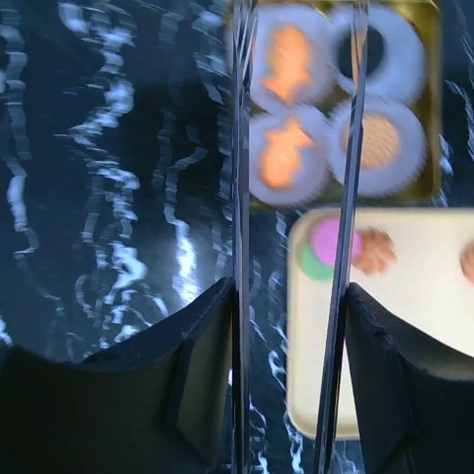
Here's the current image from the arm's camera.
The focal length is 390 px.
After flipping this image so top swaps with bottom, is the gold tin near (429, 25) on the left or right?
Right.
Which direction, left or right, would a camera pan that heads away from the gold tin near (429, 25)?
Left.
